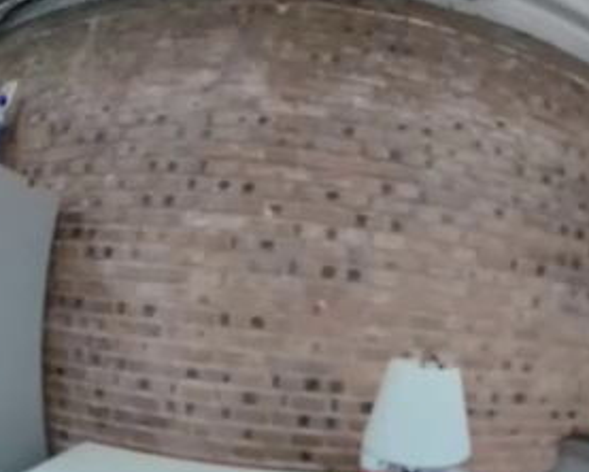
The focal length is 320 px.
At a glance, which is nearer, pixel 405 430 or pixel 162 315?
pixel 405 430

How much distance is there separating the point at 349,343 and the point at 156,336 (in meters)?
0.61

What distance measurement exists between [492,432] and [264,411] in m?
0.76

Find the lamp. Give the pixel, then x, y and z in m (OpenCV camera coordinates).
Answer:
[419, 417], at (0.201, 0.308, 0.456)

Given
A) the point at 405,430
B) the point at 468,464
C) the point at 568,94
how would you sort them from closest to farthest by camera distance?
the point at 405,430 < the point at 468,464 < the point at 568,94

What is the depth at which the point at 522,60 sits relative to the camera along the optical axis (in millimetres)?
1118

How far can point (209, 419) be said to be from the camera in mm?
927

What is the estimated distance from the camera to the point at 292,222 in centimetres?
103.9

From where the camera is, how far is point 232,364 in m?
0.96

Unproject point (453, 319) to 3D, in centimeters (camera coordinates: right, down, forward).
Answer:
(48.8, 24.8, 89.0)

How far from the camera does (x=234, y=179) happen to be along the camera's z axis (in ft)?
3.62

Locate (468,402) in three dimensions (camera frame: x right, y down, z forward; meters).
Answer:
(0.534, 0.519, 0.811)

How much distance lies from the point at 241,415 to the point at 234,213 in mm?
622

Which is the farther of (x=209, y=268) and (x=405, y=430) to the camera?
(x=209, y=268)

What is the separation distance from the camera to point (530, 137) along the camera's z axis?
1020 millimetres

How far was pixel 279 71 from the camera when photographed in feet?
3.92

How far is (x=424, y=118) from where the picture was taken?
3.543 feet

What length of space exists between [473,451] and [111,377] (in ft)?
4.07
